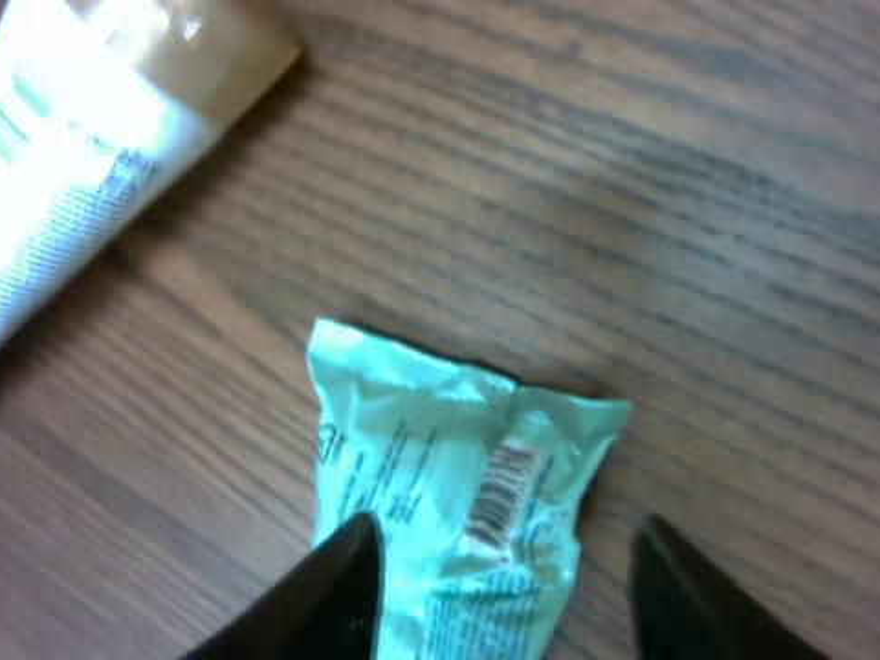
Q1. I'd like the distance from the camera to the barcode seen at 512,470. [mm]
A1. 141 millimetres.

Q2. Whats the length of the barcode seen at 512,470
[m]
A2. 0.024 metres.

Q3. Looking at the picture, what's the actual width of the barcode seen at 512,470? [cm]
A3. 1.0 centimetres.

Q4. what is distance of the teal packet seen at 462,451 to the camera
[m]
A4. 0.142 metres.

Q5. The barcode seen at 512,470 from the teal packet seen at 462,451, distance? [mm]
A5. 13 millimetres.

